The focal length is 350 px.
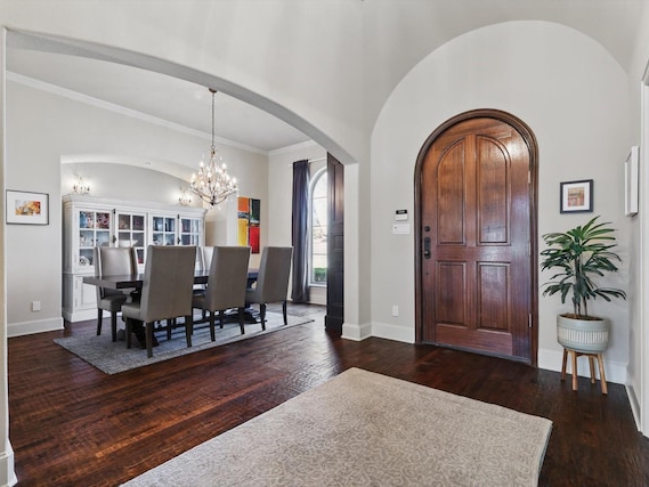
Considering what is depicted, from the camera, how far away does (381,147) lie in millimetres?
4128

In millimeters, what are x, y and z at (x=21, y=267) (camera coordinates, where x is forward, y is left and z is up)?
(4240, 3666, -290)

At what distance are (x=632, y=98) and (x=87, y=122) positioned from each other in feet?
19.3

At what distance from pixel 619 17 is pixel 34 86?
5948 mm

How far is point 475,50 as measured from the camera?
3.44 metres

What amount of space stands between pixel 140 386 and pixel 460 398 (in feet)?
7.77

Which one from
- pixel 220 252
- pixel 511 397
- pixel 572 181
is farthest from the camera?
pixel 220 252

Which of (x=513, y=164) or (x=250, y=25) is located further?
(x=513, y=164)

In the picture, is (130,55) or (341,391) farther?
(341,391)

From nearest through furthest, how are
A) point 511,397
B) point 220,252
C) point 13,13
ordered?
point 13,13, point 511,397, point 220,252

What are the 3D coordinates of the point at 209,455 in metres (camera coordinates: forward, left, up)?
(1.79, 0.59, -1.08)

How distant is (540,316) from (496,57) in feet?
7.99

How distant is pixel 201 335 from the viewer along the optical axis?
13.9 ft

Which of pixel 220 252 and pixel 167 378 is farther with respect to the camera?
pixel 220 252

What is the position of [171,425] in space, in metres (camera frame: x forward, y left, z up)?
(2.10, 0.92, -1.10)

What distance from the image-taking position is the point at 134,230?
5.69m

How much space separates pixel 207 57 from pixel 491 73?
2.61 meters

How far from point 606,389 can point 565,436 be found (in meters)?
0.92

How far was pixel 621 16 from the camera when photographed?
8.10ft

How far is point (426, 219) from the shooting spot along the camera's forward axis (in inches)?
150

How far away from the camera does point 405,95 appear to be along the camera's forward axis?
394 cm

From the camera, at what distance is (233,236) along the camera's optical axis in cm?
663

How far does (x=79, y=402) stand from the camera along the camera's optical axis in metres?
2.43
